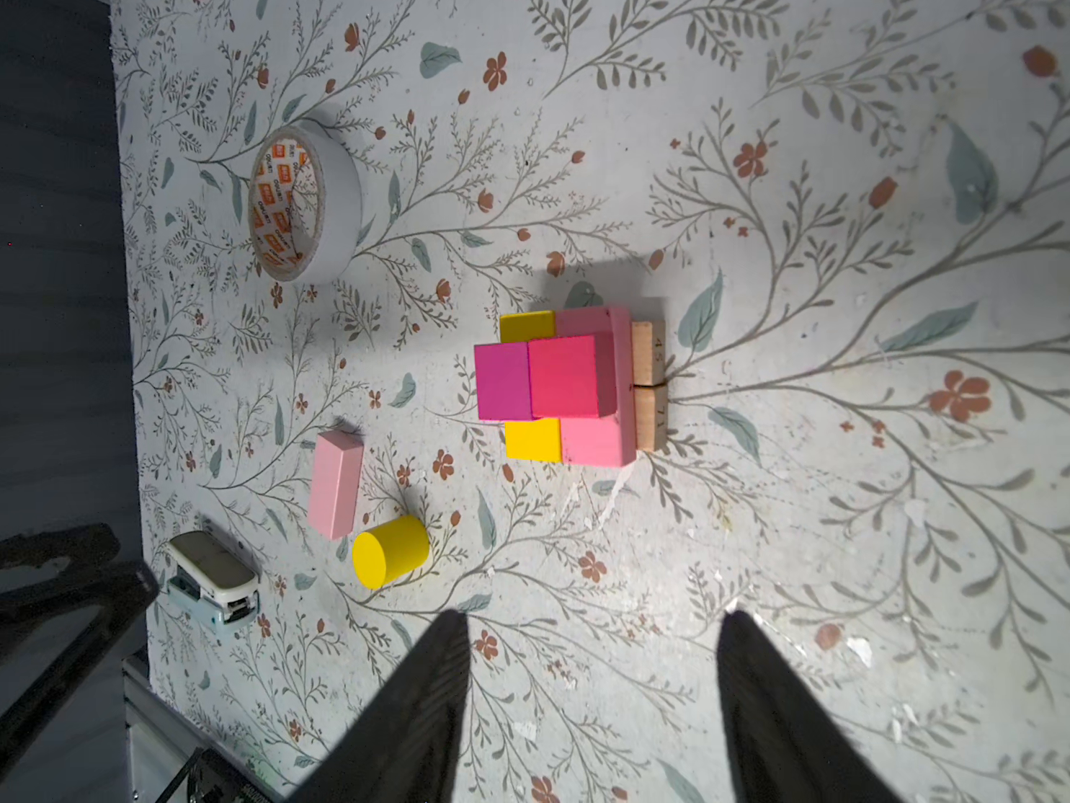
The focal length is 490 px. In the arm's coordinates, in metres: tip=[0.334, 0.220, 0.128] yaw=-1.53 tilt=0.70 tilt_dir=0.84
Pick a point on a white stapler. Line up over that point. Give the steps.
White stapler: at (216, 585)
Spot straight below the gripper: (740, 492)
Offset right in the picture ~ -0.392 m
Offset up in the picture ~ -0.110 m
Picture right, in the arm's axes = (cos(yaw), sin(yaw)) = (cos(-1.53), sin(-1.53)) = (0.041, -0.999)
Picture up, in the arm's axes = (-sin(yaw), cos(yaw)) = (0.999, 0.041)
Move = offset right * picture right + offset up * picture up = -0.392 * (0.041, -0.999) + (-0.110) * (0.999, 0.041) = (-0.126, 0.387) m
New position = tip + move = (0.334, 0.220) + (-0.126, 0.387) = (0.208, 0.607) m
Length of the move = sqrt((-0.126)**2 + 0.387**2) = 0.407 m
Lined up before the move (within 0.02 m)? 0.407 >= 0.02, so no
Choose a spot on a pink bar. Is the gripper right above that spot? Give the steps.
Pink bar: at (335, 484)
Spot straight below the gripper: (740, 492)
Offset right in the picture ~ -0.251 m
Offset up in the picture ~ -0.023 m
Picture right, in the arm's axes = (cos(yaw), sin(yaw)) = (cos(-1.53), sin(-1.53)) = (0.041, -0.999)
Picture up, in the arm's axes = (-sin(yaw), cos(yaw)) = (0.999, 0.041)
Move = offset right * picture right + offset up * picture up = -0.251 * (0.041, -0.999) + (-0.023) * (0.999, 0.041) = (-0.033, 0.250) m
New position = tip + move = (0.334, 0.220) + (-0.033, 0.250) = (0.301, 0.470) m
Length of the move = sqrt((-0.033)**2 + 0.250**2) = 0.252 m
Lined up (within 0.02 m)? 0.252 >= 0.02, so no
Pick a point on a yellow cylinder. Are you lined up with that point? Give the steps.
Yellow cylinder: at (390, 551)
Spot straight below the gripper: (740, 492)
Offset right in the picture ~ -0.186 m
Offset up in the picture ~ -0.048 m
Picture right, in the arm's axes = (cos(yaw), sin(yaw)) = (cos(-1.53), sin(-1.53)) = (0.041, -0.999)
Picture up, in the arm's axes = (-sin(yaw), cos(yaw)) = (0.999, 0.041)
Move = offset right * picture right + offset up * picture up = -0.186 * (0.041, -0.999) + (-0.048) * (0.999, 0.041) = (-0.056, 0.184) m
New position = tip + move = (0.334, 0.220) + (-0.056, 0.184) = (0.278, 0.404) m
Length of the move = sqrt((-0.056)**2 + 0.184**2) = 0.192 m
Lined up (within 0.02 m)? 0.192 >= 0.02, so no
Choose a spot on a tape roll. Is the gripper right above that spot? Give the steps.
Tape roll: at (342, 200)
Spot straight below the gripper: (740, 492)
Offset right in the picture ~ -0.233 m
Offset up in the picture ~ 0.143 m
Picture right, in the arm's axes = (cos(yaw), sin(yaw)) = (cos(-1.53), sin(-1.53)) = (0.041, -0.999)
Picture up, in the arm's axes = (-sin(yaw), cos(yaw)) = (0.999, 0.041)
Move = offset right * picture right + offset up * picture up = -0.233 * (0.041, -0.999) + 0.143 * (0.999, 0.041) = (0.133, 0.239) m
New position = tip + move = (0.334, 0.220) + (0.133, 0.239) = (0.467, 0.459) m
Length of the move = sqrt(0.133**2 + 0.239**2) = 0.274 m
Lined up (within 0.02 m)? 0.274 >= 0.02, so no
